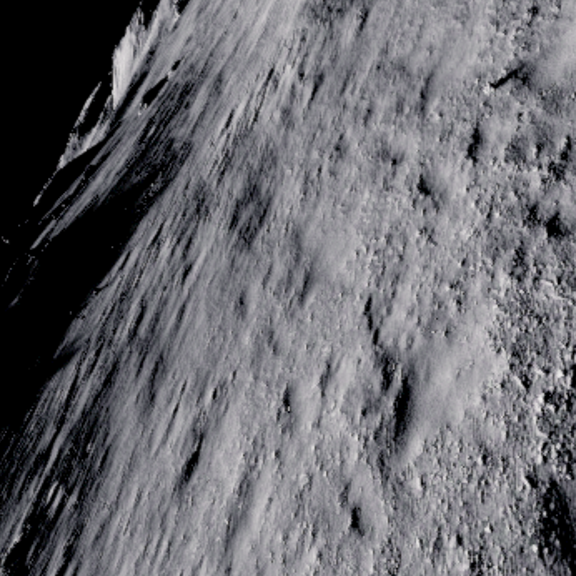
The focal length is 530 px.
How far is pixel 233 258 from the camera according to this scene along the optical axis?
14263mm

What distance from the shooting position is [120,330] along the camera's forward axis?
66.3ft

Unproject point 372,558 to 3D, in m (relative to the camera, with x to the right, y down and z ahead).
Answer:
(0.96, 2.97, 6.05)

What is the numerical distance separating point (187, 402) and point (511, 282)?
869 cm

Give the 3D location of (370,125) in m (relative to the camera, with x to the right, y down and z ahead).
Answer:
(1.73, -3.38, 10.70)

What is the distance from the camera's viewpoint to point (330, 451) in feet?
24.5

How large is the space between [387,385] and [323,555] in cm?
216

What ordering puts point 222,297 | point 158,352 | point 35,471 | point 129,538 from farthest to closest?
point 35,471
point 158,352
point 222,297
point 129,538

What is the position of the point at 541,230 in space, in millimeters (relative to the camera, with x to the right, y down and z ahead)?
(2893, -656, 5738)

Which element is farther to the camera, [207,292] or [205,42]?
[205,42]

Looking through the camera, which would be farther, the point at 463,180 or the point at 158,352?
the point at 158,352

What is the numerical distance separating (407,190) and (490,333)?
343cm

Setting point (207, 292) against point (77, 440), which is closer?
point (207, 292)

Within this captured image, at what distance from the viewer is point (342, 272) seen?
9227 mm

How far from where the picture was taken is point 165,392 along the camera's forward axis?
14082mm

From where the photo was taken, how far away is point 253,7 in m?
33.0

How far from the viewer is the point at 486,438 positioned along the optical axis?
5.35 meters

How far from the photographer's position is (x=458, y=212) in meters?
7.14

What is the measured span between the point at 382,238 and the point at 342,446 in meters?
3.29

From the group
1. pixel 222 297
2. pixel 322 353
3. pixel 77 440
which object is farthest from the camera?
pixel 77 440

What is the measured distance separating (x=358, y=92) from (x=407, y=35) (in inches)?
64.4

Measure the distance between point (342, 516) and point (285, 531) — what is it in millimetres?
1216

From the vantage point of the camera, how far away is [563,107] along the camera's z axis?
6.18 metres
